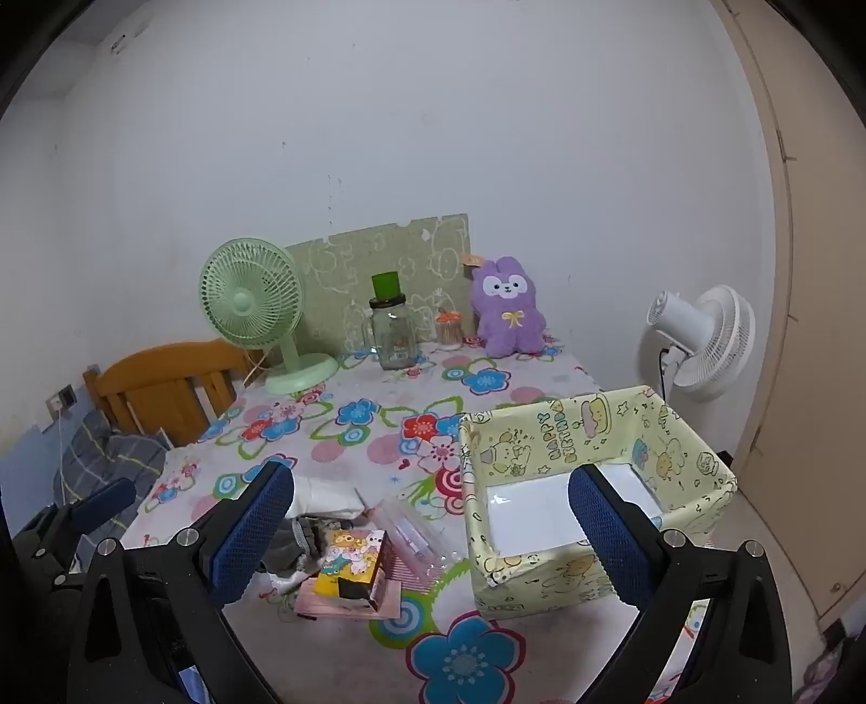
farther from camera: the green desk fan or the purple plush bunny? the purple plush bunny
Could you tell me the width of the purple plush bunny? 4.6 inches
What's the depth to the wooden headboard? 31.4 inches
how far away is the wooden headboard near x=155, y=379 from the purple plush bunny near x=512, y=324 41.6 inches
